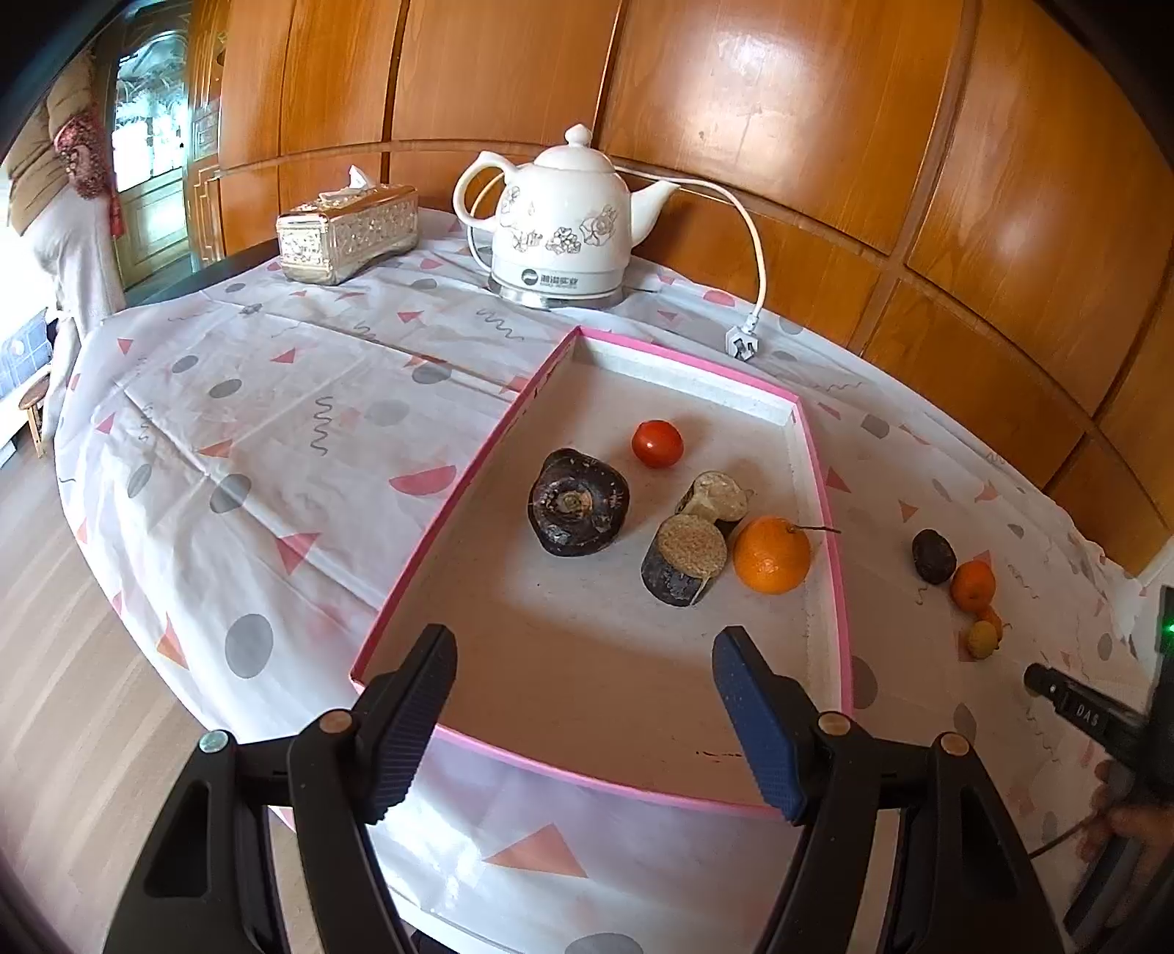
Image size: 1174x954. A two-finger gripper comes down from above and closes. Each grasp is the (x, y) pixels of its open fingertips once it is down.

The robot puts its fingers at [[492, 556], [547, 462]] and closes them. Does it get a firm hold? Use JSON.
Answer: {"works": false, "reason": "slips"}

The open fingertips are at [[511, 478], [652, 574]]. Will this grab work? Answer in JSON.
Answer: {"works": false, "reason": "blocked"}

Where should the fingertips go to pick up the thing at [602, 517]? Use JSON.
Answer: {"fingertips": [[511, 573], [631, 483]]}

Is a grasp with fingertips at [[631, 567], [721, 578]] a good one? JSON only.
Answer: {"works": true}

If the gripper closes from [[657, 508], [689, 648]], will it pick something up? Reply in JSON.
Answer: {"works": true}

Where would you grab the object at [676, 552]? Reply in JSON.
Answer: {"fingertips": [[660, 509], [697, 645]]}

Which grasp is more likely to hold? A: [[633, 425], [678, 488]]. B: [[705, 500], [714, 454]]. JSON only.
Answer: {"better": "A", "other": "misses"}

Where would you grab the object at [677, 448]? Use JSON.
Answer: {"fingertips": [[608, 443], [699, 465]]}

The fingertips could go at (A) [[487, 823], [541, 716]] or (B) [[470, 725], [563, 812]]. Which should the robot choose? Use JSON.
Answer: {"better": "A", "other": "finger_hits_object"}

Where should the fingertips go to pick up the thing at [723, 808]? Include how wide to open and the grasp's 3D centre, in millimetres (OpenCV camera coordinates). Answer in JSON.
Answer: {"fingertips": [[602, 827], [617, 765]], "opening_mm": 25, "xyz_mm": [10, 102, 138]}

